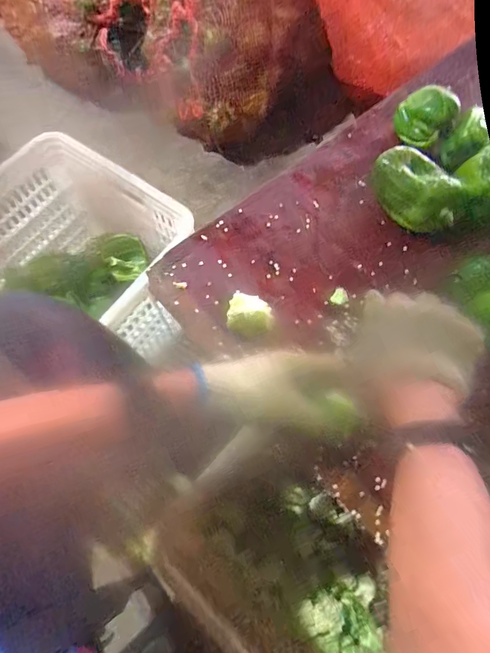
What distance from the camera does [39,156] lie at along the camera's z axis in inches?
27.25

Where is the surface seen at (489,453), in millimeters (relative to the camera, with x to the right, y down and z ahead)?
(256, 133, 399)

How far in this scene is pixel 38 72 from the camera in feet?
3.714

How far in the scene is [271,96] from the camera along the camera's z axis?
0.931 meters

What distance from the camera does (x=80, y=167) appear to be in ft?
2.391

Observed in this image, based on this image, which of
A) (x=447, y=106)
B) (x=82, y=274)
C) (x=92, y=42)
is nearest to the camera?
(x=447, y=106)

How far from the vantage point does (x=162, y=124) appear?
103.1 centimetres

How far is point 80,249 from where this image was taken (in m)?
0.892

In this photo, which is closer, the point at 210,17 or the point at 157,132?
the point at 210,17

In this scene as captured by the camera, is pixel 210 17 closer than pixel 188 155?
Yes

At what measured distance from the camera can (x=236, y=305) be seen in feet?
1.418

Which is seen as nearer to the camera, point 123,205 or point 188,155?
point 123,205

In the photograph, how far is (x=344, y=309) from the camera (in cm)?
46.0

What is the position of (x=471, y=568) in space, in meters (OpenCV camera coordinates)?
(0.119, 0.127, 0.199)

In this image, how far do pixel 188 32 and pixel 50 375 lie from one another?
2.907ft

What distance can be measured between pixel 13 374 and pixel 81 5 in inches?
41.80

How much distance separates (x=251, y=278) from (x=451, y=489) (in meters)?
0.314

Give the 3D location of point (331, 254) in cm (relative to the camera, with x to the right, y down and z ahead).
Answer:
(11.2, -9.3, 49.3)

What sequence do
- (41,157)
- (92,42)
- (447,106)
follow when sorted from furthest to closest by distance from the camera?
(92,42), (41,157), (447,106)

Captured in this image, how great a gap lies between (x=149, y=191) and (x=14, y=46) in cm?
91.1

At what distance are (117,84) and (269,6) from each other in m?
0.469

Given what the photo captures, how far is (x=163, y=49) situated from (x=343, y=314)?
86.0cm

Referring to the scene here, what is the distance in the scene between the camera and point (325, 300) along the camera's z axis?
46.6 centimetres
